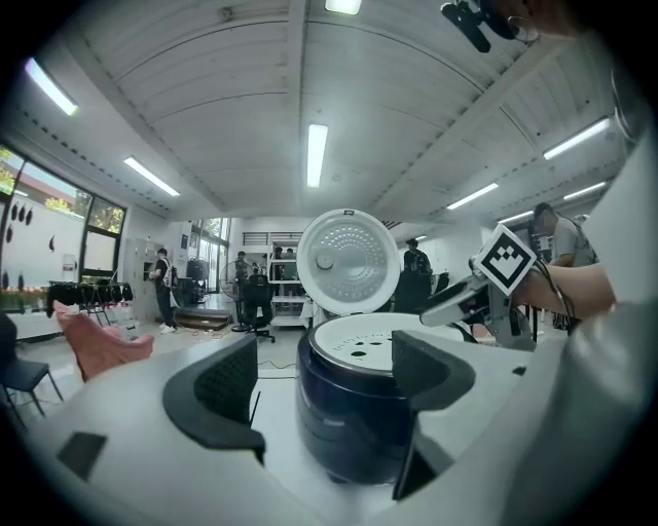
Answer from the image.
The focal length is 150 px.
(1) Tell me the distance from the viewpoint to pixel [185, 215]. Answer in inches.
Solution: 120.8 inches, roughly.
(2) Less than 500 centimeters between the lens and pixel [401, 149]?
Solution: Yes.
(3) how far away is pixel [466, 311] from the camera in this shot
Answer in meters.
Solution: About 0.180 meters from the camera.
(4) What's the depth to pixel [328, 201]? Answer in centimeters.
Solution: Estimated at 358.7 centimeters.
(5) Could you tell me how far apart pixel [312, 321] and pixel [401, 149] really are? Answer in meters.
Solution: ~2.982 meters
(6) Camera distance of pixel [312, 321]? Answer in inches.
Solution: It's 92.1 inches away.
